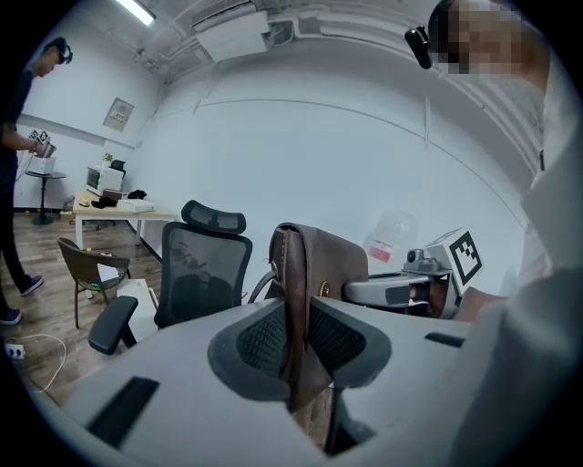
Are the camera and the chair at pixel column 200, row 273 separated by more than 0.3 metres?

yes

How far into the scene is point column 178, row 156, counting from the camera? In meters, please.

about 1.282 metres

the depth at point column 289, row 114? In meters, please.

about 0.991 metres

How far off is point column 219, row 152 from whoever took this picture? In meters, please.

about 1.147 metres

